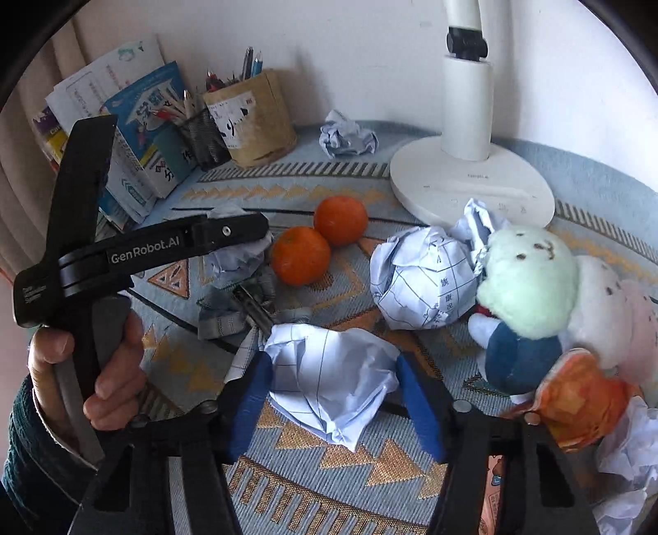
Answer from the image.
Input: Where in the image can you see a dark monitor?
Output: This photo doesn't show any dark monitor.
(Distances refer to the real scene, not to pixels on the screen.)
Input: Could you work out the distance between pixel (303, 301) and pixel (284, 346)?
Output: 2.3 in
